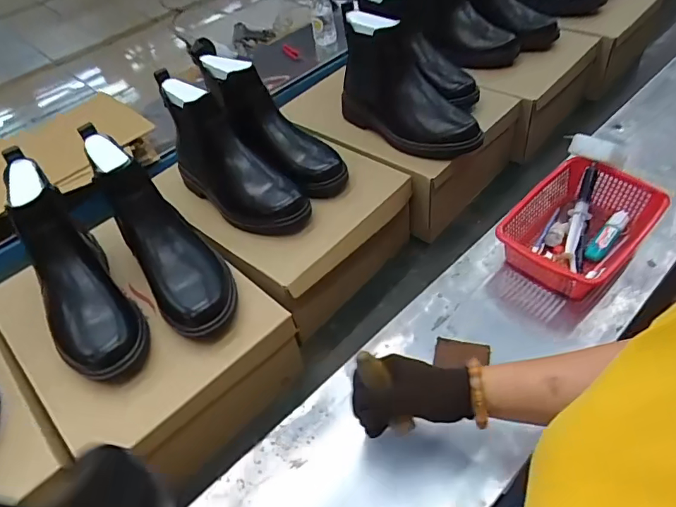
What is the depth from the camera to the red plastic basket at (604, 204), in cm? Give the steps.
Opposite edges: (622, 170), (538, 284)
Physical span parallel to the image plane ≈ 20.0 cm
Span in the image = sqrt((622 - 538)^2 + (284 - 170)^2) = 142 px
Focal length ≈ 480 px
Depth = focal length * physical span / span in the image = 480 * 20.0 / 142 = 67.6 cm
